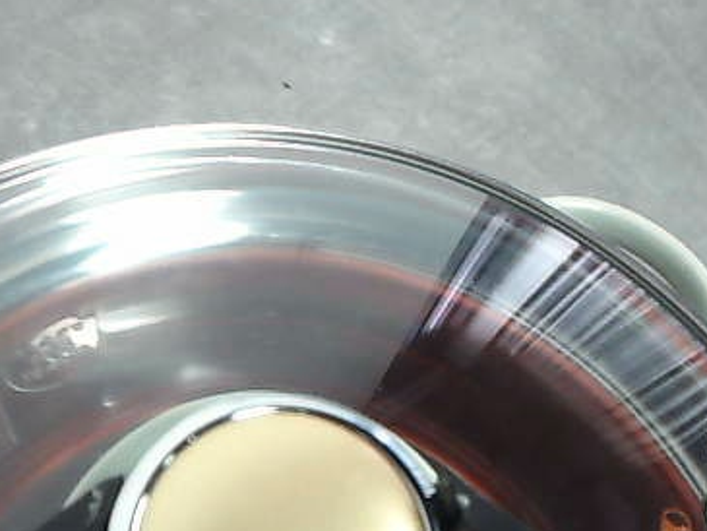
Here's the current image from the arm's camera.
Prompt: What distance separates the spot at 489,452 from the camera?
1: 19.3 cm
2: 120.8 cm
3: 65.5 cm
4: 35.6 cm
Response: 1: 19.3 cm

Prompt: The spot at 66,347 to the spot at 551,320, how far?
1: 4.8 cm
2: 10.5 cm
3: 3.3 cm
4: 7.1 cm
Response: 2: 10.5 cm

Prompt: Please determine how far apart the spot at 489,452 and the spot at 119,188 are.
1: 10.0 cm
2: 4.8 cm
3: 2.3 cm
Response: 1: 10.0 cm

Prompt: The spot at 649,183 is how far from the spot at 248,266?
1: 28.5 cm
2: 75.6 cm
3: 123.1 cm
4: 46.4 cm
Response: 1: 28.5 cm

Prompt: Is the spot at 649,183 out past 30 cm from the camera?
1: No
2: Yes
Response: 2: Yes

